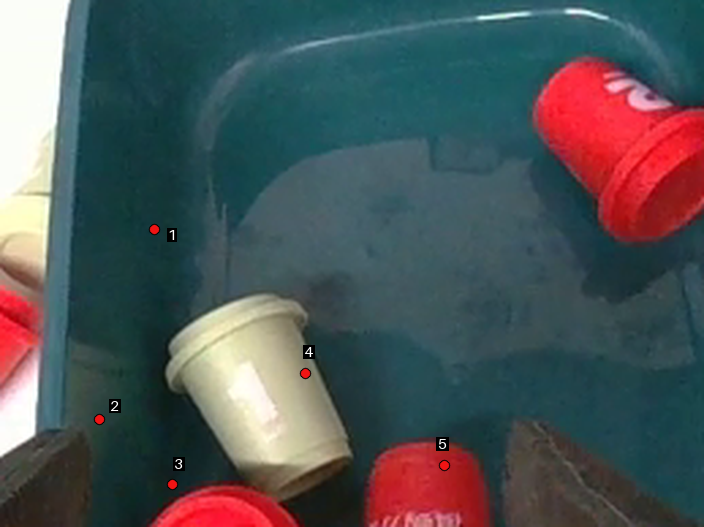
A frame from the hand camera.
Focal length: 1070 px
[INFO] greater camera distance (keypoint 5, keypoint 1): keypoint 1
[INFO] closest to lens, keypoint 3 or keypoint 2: keypoint 2
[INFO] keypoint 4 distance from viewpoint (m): 0.246
